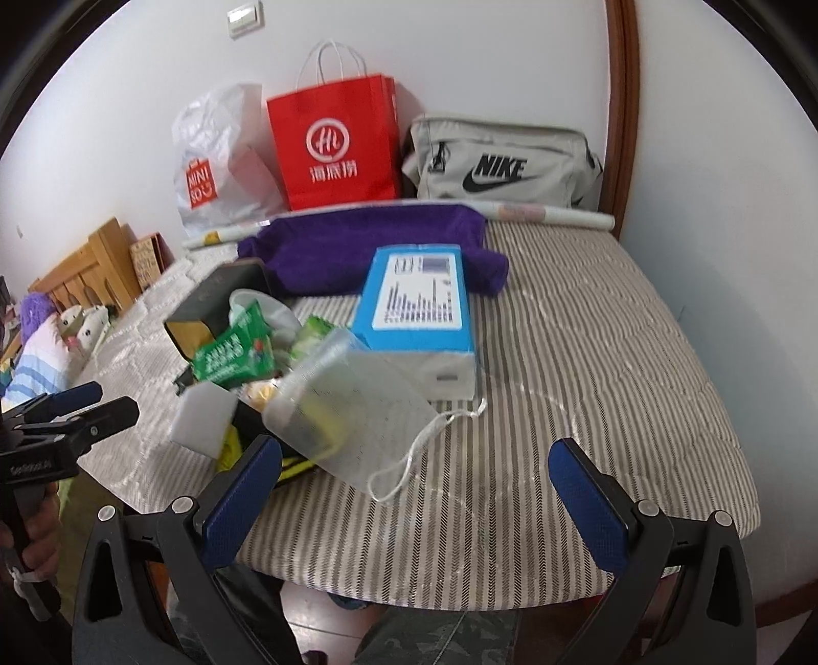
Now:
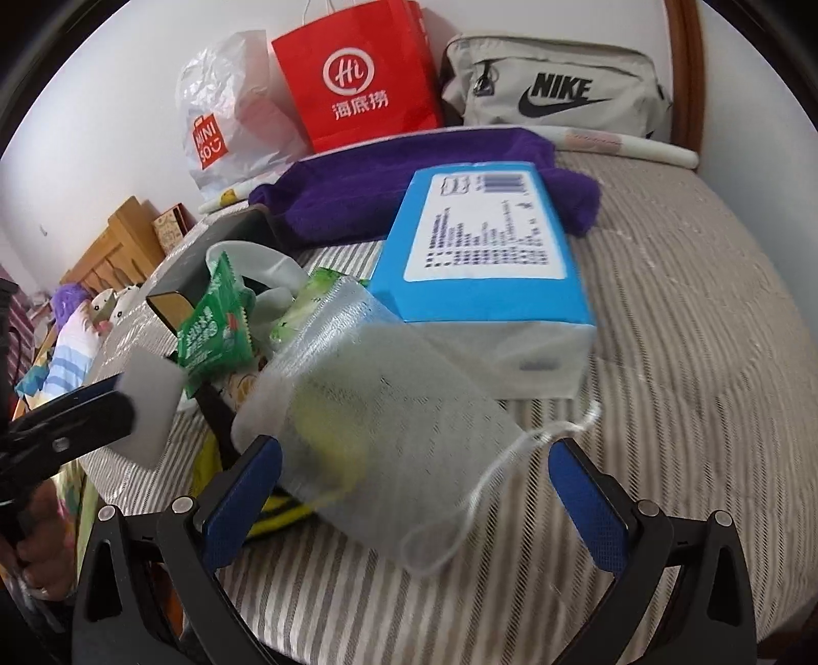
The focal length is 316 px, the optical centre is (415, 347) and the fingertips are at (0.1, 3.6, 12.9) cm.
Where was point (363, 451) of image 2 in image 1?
[346, 427]
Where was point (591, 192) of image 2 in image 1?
[503, 264]
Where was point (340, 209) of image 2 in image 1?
[322, 271]
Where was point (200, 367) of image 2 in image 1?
[225, 377]
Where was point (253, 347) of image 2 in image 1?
[274, 364]
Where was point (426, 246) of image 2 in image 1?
[385, 308]
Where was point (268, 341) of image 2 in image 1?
[284, 360]
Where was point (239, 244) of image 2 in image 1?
[255, 293]
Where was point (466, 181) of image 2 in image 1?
[411, 262]
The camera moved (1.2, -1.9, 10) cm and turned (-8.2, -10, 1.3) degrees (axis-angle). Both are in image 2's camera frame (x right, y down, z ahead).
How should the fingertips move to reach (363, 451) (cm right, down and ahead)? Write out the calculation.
In image 1: (346, 427)
Lens distortion: small
Corrected for the turn = (346, 427) rotated by (8.2, 10, -1.3) degrees = (405, 380)
Disparity in y = 380 − 451 = -71 px
Pixels from centre = 380 − 347 = 33 px
Depth = (focal length × move down − pixels from centre × move ahead) / disparity = (316 × (-1.9) − 33 × 10) / (-71) = (-600.4 − 330) / (-71) = -930.4 / (-71) = 13.1 cm
Right of the camera ≈ -2.2 cm
Down from the camera ≈ 4.5 cm
Offset = (right, down, depth) − fingertips = (-2.2, 4.5, 13.1) − (0.1, 3.6, 12.9) = (-2.3, 0.9, 0.2) cm
Between the fingers? maybe
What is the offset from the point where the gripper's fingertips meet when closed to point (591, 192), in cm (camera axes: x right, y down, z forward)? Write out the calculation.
In image 1: (503, 264)
Lens distortion: too large to triangulate
Depth by eye ≈ 18.8 cm
Right of the camera ≈ 13.1 cm
Down from the camera ≈ -11.6 cm
Offset = (right, down, depth) − fingertips = (13.1, -11.6, 18.8) − (0.1, 3.6, 12.9) = (13.0, -15.2, 5.9) cm
Between the fingers? no
